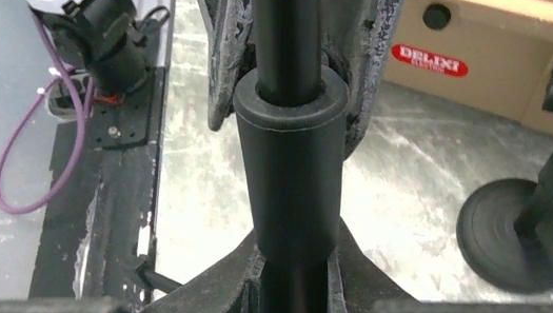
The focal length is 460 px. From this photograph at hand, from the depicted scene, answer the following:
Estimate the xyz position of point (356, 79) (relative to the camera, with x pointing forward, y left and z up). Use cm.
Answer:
(9.8, -1.8, 1.7)

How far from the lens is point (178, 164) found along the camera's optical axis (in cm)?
52.0

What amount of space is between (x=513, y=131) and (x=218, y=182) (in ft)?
1.040

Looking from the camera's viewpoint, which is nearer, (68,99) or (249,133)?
(249,133)

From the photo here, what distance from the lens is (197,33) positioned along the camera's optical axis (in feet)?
2.047

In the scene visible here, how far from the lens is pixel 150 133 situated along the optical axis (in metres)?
0.547

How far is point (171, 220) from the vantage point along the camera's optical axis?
48.6 cm

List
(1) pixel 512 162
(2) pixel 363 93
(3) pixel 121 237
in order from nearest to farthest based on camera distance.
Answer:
(2) pixel 363 93 → (1) pixel 512 162 → (3) pixel 121 237

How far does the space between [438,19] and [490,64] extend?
0.068m

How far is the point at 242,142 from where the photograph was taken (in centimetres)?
8.0

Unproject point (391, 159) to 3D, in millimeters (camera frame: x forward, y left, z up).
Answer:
(470, -121, -3)

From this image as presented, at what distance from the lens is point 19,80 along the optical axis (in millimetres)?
635

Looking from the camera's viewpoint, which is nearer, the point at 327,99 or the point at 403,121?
the point at 327,99

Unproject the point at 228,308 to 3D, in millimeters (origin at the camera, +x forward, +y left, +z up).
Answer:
(74, 8, -24)

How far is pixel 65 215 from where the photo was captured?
1.664ft

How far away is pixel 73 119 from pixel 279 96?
56.3 centimetres

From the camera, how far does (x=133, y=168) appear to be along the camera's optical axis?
1.728ft

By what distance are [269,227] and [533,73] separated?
376 millimetres

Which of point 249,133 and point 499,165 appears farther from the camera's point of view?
point 499,165

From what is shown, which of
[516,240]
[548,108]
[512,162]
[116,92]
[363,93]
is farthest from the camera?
[116,92]

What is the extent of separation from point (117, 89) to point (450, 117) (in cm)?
38.4

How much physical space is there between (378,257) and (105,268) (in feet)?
0.887

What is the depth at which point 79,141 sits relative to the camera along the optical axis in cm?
48.0
